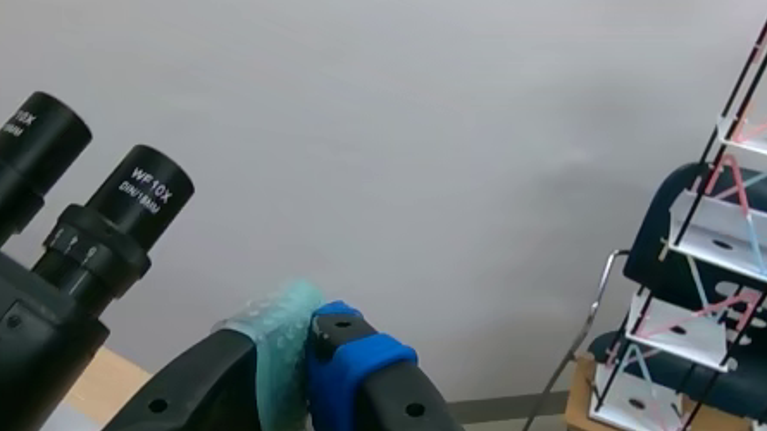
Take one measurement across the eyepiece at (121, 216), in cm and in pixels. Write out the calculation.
Real size ≈ 6.2 cm
Opposite edges: (69, 293), (164, 155)
Size in pixels = √((164 - 69)² + (293 - 155)²) = 168 px
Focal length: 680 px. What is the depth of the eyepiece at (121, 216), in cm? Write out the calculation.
Distance = focal length · real size / size in pixels = 680 · 6.2 / 168 = 25.1 cm
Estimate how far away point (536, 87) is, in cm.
117.5
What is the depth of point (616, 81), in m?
1.212
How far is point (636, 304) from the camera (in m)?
1.122
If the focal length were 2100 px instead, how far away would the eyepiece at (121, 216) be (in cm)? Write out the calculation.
Distance = focal length · real size / size in pixels = 2100 · 6.2 / 168 = 77.5 cm
